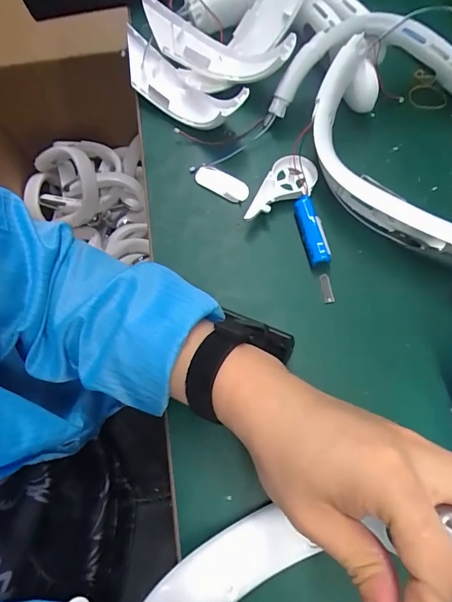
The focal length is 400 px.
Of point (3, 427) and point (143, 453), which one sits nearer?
point (3, 427)

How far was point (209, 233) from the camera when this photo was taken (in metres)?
0.399

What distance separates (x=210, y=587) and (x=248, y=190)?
13.43 inches

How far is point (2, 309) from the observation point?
12.01 inches

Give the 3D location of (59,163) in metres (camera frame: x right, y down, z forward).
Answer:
(-0.501, -0.415, 1.215)

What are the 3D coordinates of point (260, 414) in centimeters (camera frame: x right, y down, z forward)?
(1.9, 6.3, 21.9)

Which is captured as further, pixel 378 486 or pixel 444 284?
pixel 444 284

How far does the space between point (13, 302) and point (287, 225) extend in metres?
0.258

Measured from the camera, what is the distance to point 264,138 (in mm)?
451

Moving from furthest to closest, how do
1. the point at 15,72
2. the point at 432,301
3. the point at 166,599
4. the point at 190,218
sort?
the point at 15,72
the point at 190,218
the point at 432,301
the point at 166,599

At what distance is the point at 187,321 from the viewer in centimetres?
26.6

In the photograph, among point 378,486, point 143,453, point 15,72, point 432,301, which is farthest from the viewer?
point 15,72

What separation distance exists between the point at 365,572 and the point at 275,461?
6.3 cm

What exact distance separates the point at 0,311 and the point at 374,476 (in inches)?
10.94

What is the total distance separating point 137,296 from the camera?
289mm

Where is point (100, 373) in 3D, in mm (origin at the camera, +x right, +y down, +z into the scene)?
(-90, 53, 290)

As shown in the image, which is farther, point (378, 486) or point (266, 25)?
point (266, 25)

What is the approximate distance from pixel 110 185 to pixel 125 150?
0.859 feet

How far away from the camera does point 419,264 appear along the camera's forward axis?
368mm

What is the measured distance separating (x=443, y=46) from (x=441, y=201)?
16.4 cm

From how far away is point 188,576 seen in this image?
256mm

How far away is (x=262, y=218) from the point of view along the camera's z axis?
39.1 centimetres

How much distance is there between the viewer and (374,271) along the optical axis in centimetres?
37.9
